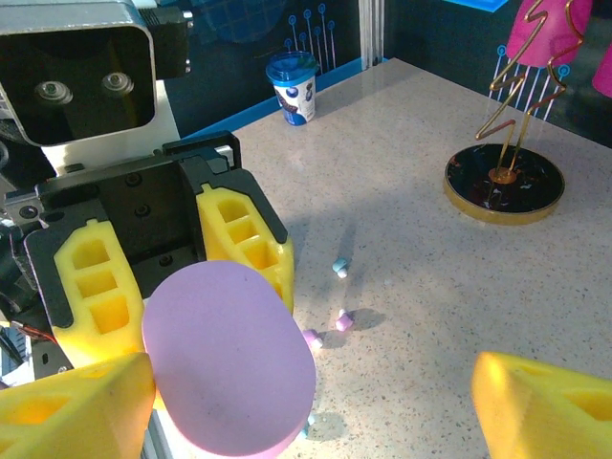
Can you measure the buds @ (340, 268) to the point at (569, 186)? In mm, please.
Just about 349 mm.
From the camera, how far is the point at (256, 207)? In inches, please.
It's about 5.9 in away.
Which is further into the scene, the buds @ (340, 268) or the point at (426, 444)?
The buds @ (340, 268) is further.
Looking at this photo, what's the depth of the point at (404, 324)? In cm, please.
42.1 cm or so.
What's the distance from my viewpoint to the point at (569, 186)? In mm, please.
Close to 523 mm.
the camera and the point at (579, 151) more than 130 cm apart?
No.
